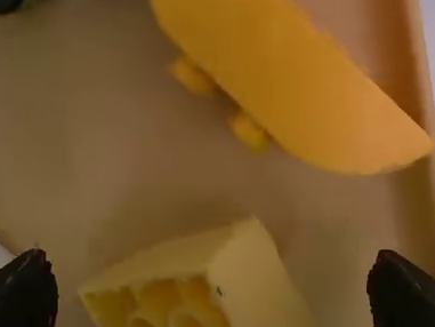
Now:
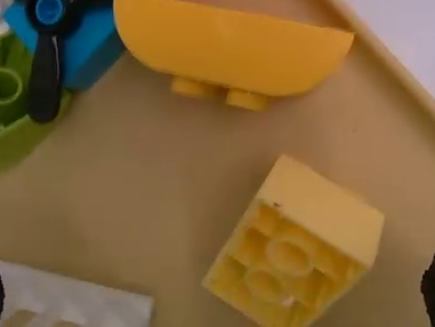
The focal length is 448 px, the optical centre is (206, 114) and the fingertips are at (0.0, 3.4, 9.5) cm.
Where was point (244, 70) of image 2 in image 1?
[272, 103]
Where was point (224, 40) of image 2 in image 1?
[269, 48]
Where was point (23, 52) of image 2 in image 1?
out of view
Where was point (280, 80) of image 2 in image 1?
[309, 144]
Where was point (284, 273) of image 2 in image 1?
out of view
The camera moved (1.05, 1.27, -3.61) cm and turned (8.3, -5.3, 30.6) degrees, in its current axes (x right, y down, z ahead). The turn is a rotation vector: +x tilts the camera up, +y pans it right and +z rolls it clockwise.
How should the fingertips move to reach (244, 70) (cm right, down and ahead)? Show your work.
Same point in image 1: (272, 103)
Lens distortion: small
With the camera's turn undone = (272, 103) rotated by (-8.3, 5.3, -30.6) degrees = (315, 122)
Disparity in x = 315 - 244 = 71 px
Pixels from centre = 315 - 206 = 109 px
Depth = (focal length · move right - pixels from centre · move ahead) / disparity = (448 · 1.05 - 109 · (-3.61)) / 71 = (470.4 - (-393.49)) / 71 = 863.89 / 71 = 12.2 cm
Right of the camera = (x - centre x) · depth / focal length = (244 - 206) · 12.2 / 448 = 1.0 cm
Down from the camera = (y - centre y) · depth / focal length = (70 - 114) · 12.2 / 448 = -1.2 cm
From the fingertips = (right, down, depth) - fingertips = (1.0, -1.2, 12.2) - (0.0, 3.4, 9.5) = (1.0, -4.6, 2.7) cm
Would the fingertips close on that exact spot? no
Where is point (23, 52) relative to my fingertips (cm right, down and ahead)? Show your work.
Same point in image 1: out of view, so can't triangulate
Estimated depth ≈ 15.4 cm
Right of the camera = (x - centre x) · depth / focal length = (23 - 206) · 15.4 / 448 = -6.3 cm
Down from the camera = (y - centre y) · depth / focal length = (52 - 114) · 15.4 / 448 = -2.1 cm
From the fingertips = (right, down, depth) - fingertips = (-6.3, -2.1, 15.4) - (0.0, 3.4, 9.5) = (-6.3, -5.5, 5.9) cm
Would the fingertips close on that exact spot? no
